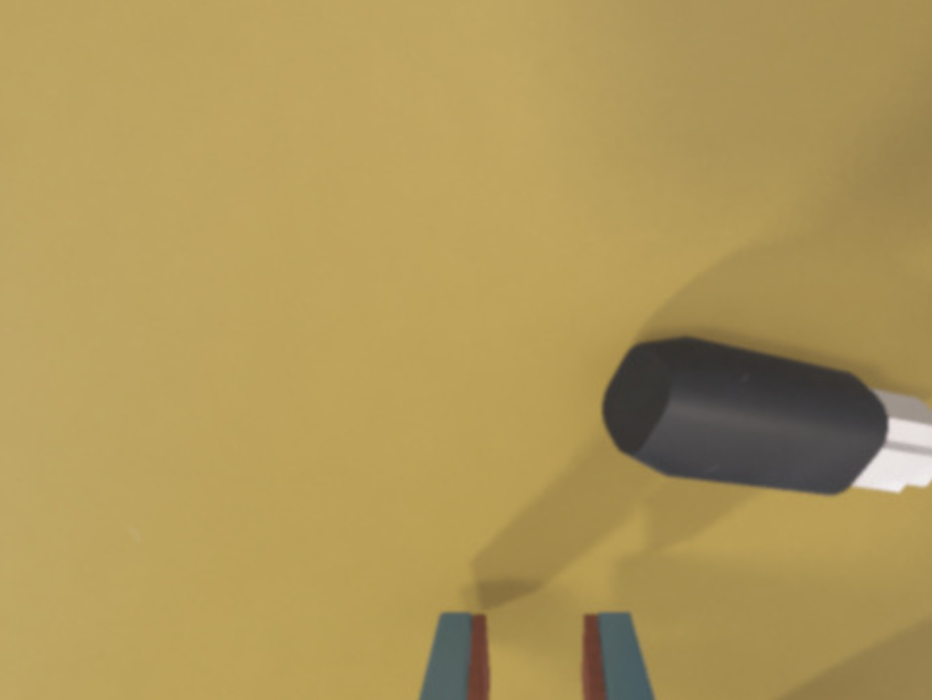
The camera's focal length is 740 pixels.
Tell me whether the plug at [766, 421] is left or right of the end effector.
right
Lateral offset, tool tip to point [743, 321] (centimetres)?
right: 2.5
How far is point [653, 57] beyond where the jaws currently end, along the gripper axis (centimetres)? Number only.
0.6
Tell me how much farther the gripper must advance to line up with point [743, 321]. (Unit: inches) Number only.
0.5
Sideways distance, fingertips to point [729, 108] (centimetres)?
right: 1.8
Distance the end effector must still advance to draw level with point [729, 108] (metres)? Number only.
0.009
